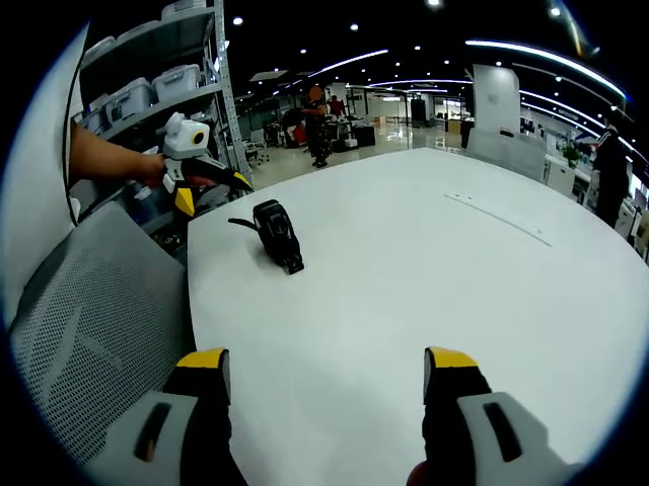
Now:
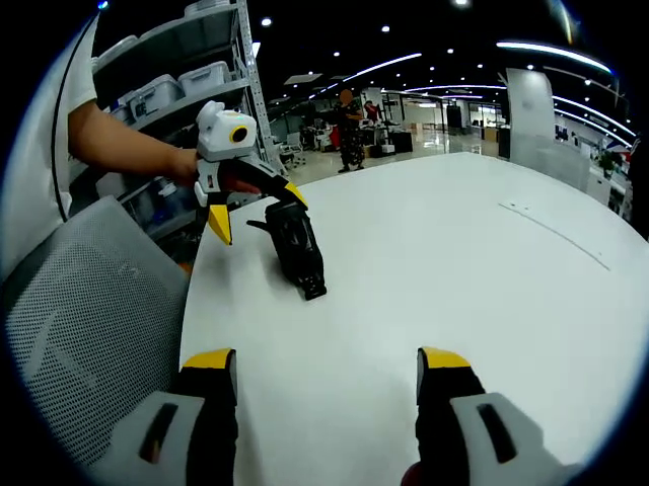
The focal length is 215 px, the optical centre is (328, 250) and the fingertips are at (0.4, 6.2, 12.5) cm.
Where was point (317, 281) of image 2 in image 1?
[297, 260]
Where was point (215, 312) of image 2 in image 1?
[211, 295]
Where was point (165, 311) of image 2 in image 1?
[170, 299]
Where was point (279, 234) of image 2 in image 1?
[266, 226]
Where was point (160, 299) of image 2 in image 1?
[165, 289]
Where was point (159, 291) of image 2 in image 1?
[163, 282]
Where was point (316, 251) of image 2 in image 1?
[294, 238]
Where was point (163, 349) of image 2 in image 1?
[171, 334]
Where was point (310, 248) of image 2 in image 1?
[289, 236]
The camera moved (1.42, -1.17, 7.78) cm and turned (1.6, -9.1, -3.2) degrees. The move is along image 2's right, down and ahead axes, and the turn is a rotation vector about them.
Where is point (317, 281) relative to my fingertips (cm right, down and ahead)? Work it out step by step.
In image 1: (297, 260)
Lens distortion: small
Without the rotation = (297, 260) rotated by (-1.6, 9.1, 3.2) degrees = (331, 265)
Disparity in y = 265 - 281 = -16 px
Pixels from centre = 265 - 250 = 15 px
Depth = (focal length * move down - pixels from centre * move ahead) / disparity = (215 * (-1.17) - 15 * 7.78) / (-16) = (-251.55 - 116.7) / (-16) = -368.25 / (-16) = 23.0 cm
Right of the camera = (x - centre x) * depth / focal length = (317 - 328) * 23.0 / 215 = -1.2 cm
Down from the camera = (y - centre y) * depth / focal length = (281 - 250) * 23.0 / 215 = 3.3 cm
From the fingertips = (right, down, depth) - fingertips = (-1.2, 3.3, 23.0) - (0.4, 6.2, 12.5) = (-1.6, -2.9, 10.5) cm
Is that point where the fingertips would close? no
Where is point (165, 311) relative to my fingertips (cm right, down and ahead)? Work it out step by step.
In image 1: (170, 299)
Lens distortion: too large to triangulate
Depth: about 21.8 cm
Right of the camera: about -21.8 cm
Down from the camera: about 8.2 cm
From the fingertips = (right, down, depth) - fingertips = (-21.8, 8.2, 21.8) - (0.4, 6.2, 12.5) = (-22.2, 2.0, 9.3) cm
Is that point where the fingertips would close? no
